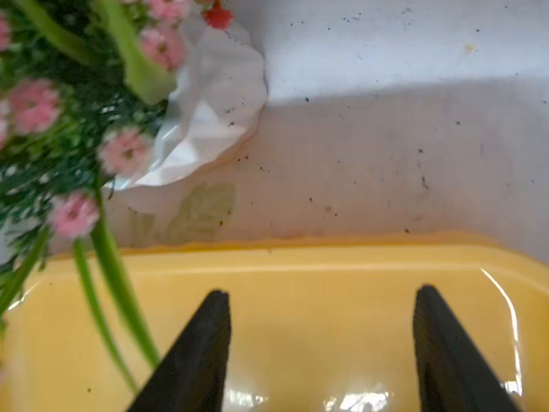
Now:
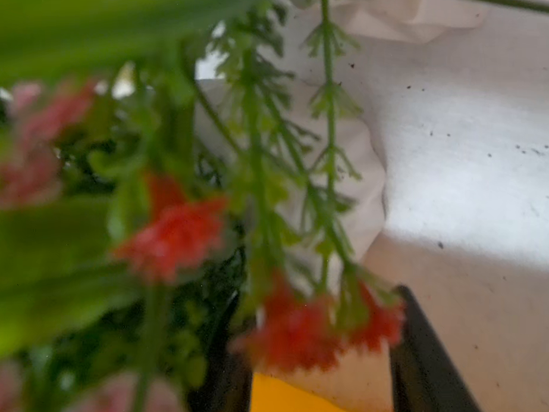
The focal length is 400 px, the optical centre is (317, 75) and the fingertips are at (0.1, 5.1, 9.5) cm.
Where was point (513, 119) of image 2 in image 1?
[338, 1]
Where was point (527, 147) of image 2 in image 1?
[350, 17]
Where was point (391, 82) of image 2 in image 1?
out of view
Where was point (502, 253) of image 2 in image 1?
[345, 91]
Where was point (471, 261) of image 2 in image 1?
[328, 103]
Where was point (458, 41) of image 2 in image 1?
out of view
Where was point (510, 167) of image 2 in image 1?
[341, 33]
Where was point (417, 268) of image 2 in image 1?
[294, 121]
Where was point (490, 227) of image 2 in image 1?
[335, 76]
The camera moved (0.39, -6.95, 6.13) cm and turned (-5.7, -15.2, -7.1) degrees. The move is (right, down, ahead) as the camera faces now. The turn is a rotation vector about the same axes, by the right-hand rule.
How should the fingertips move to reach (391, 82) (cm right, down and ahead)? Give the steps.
Same point in image 1: out of view, so can't triangulate
Depth by eye ≈ 17.2 cm
Right of the camera = (x - centre x) × depth / focal length = (391 - 317) × 17.2 / 400 = 3.2 cm
Down from the camera = (y - centre y) × depth / focal length = (82 - 75) × 17.2 / 400 = 0.3 cm
From the fingertips = (right, down, depth) - fingertips = (3.2, 0.3, 17.2) - (0.1, 5.1, 9.5) = (3.1, -4.8, 7.7) cm
Is that point where the fingertips would close? no
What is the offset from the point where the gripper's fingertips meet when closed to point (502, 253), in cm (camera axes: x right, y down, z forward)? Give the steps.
Same point in image 1: (345, 91)
Lens distortion: small
Corrected for the turn = (345, 91) rotated by (5.7, 15.2, 7.1) degrees = (456, 61)
Shift in y = 61 - 253 = -192 px
Pixels from centre = 61 - 75 = -14 px
Depth = (focal length × move down - pixels from centre × move ahead) / shift = (400 × (-6.95) - (-14) × 6.13) / (-192) = (-2780 - (-85.82)) / (-192) = -2694.18 / (-192) = 14.0 cm
Right of the camera ≈ 6.5 cm
Down from the camera ≈ 5.8 cm
From the fingertips = (right, down, depth) - fingertips = (6.5, 5.8, 14.0) - (0.1, 5.1, 9.5) = (6.4, 0.7, 4.5) cm
Is that point where the fingertips would close? no
